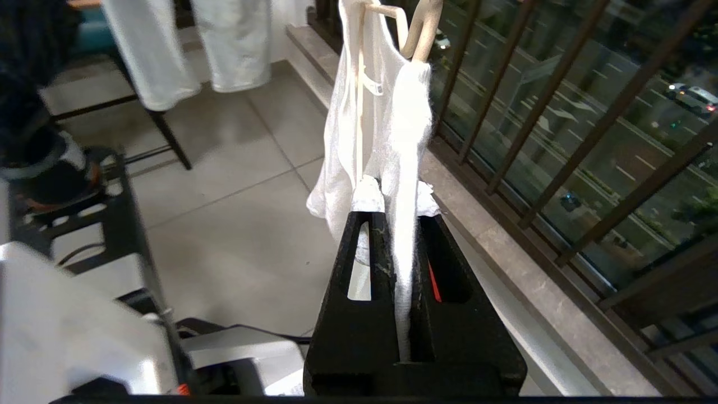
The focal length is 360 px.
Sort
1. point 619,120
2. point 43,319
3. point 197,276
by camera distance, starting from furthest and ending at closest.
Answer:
point 197,276 > point 619,120 > point 43,319

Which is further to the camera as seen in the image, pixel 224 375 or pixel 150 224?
pixel 150 224

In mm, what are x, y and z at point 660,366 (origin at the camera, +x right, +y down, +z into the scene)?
(630, 338, 743)

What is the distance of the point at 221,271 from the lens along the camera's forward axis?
117.7cm

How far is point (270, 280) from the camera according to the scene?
117.1 cm

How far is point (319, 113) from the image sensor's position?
165.6 cm

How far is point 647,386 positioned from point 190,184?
1473 millimetres

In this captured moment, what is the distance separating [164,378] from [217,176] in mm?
1147

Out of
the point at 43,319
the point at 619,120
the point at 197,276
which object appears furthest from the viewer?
the point at 197,276

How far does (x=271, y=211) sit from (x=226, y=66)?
1.728 feet

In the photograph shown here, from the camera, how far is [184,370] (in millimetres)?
416

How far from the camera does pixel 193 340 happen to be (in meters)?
0.907

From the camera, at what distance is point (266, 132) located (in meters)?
1.577

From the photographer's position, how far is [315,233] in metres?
1.283

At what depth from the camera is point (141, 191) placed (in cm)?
134.6

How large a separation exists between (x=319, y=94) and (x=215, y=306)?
0.901 metres

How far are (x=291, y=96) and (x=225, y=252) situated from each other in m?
0.870

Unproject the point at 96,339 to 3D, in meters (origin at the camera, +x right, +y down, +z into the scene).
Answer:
(-0.195, 0.100, 0.264)

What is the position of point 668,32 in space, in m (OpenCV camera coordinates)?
(0.462, -0.256, 0.529)

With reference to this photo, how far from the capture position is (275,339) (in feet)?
3.011

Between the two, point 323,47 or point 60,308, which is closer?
point 60,308

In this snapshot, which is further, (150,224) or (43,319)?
(150,224)

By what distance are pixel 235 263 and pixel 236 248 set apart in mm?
55
